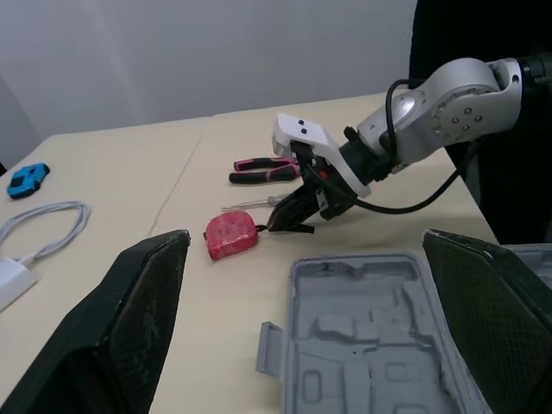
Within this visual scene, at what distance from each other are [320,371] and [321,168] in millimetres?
168

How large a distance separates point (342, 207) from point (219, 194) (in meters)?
0.209

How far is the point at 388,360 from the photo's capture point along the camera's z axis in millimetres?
251

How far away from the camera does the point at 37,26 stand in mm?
835

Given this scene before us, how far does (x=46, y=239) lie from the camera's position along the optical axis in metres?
0.454

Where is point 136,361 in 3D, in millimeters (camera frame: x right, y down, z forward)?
(-27, 30, 65)

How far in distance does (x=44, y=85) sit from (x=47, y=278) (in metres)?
0.751

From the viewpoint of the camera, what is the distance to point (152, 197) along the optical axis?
0.488 metres

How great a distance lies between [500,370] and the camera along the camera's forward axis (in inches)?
2.70

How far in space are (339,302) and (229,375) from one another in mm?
109

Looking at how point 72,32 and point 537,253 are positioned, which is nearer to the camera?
point 537,253

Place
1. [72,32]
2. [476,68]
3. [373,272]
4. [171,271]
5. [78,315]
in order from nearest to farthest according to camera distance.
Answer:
[78,315]
[171,271]
[476,68]
[373,272]
[72,32]

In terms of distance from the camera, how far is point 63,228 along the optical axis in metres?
0.466

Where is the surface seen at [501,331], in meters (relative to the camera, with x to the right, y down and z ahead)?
(0.046, 0.025, 0.068)

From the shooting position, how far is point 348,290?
0.304 m

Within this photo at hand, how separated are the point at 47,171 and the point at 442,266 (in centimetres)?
70.1

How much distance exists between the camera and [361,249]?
348mm

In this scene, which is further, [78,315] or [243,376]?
[243,376]

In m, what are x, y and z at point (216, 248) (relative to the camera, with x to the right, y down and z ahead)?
(-0.065, 0.046, 0.369)

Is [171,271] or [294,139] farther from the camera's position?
[294,139]

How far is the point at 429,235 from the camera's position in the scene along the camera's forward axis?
10.0 centimetres

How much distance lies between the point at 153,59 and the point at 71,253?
672 mm

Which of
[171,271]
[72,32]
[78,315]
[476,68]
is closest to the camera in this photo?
[78,315]
